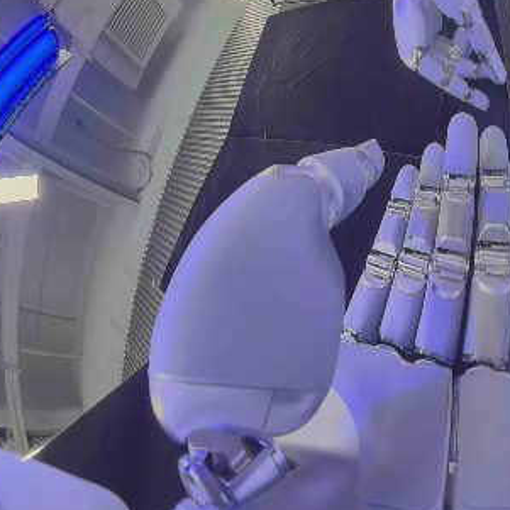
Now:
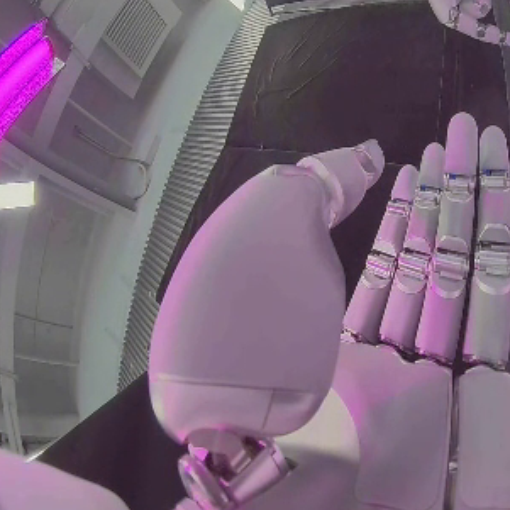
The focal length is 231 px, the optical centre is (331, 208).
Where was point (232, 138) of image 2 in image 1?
[235, 128]
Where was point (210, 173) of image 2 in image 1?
[214, 163]
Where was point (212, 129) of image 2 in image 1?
[215, 119]
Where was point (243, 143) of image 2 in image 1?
[246, 133]
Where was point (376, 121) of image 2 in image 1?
[379, 111]
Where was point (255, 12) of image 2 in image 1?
[256, 2]
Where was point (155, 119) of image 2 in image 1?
[157, 110]
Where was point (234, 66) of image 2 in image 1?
[236, 57]
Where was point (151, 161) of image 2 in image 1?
[154, 152]
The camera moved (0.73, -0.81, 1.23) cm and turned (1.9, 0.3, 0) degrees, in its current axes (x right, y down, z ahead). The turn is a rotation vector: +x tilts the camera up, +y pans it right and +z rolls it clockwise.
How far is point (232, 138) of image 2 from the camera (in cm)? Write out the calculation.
In image 1: (235, 128)
Lens distortion: too large to triangulate
Estimated depth ≈ 114.4 cm
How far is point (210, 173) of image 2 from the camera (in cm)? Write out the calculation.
In image 1: (214, 163)
Lens distortion: too large to triangulate
Estimated depth ≈ 112.2 cm
